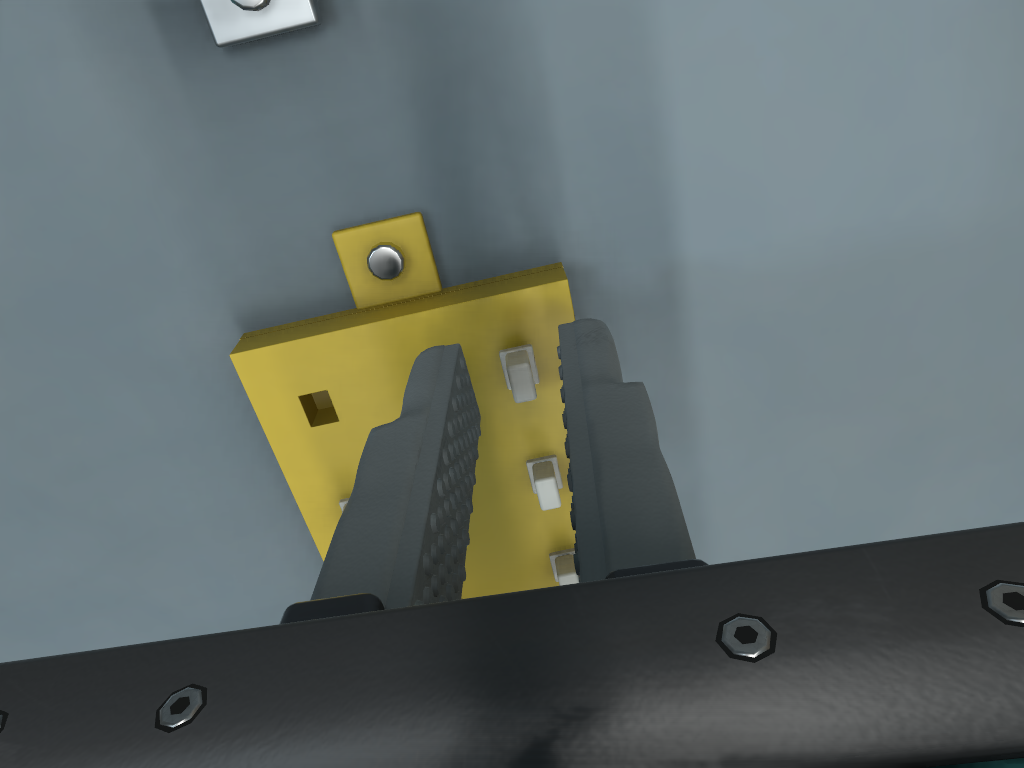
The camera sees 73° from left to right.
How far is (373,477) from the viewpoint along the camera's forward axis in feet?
0.36

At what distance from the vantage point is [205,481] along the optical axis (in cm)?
21.4

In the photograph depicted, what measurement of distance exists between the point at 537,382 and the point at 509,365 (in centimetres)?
1.4

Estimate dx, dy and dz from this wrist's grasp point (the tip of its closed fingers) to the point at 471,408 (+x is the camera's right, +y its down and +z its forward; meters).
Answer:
(-0.010, 0.008, -0.006)

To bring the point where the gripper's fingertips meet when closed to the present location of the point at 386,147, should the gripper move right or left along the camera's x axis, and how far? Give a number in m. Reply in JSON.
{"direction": "left", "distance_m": 0.032}

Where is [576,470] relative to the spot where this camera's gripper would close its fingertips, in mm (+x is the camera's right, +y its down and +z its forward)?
(8, 15, -51)

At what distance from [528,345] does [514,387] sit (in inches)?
0.50

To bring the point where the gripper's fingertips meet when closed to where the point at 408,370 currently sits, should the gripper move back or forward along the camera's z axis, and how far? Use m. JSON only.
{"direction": "forward", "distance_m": 0.032}

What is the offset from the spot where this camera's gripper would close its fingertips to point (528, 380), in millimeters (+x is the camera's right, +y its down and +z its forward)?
(3, 2, 23)

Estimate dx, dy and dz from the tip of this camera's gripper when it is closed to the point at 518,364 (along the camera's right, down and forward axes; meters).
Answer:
(0.000, -0.002, 0.021)

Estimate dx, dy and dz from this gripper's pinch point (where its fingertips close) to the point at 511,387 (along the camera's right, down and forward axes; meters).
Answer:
(-0.001, 0.004, 0.024)

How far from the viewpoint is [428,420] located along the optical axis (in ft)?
0.40

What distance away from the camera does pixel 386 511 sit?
0.333 feet

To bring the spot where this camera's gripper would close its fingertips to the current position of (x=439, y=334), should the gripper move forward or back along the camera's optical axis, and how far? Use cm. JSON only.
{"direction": "forward", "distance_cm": 2.7}

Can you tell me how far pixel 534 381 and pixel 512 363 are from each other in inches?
0.52

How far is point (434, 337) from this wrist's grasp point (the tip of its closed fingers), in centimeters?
3.6

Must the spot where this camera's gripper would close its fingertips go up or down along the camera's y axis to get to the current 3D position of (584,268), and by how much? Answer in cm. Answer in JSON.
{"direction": "up", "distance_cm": 2.9}

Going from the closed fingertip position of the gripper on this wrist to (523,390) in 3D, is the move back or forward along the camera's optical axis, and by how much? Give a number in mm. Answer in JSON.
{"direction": "forward", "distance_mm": 24}

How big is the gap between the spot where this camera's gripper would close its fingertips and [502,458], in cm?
5.3

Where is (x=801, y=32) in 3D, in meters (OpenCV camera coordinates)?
(0.069, -0.084, 0.164)
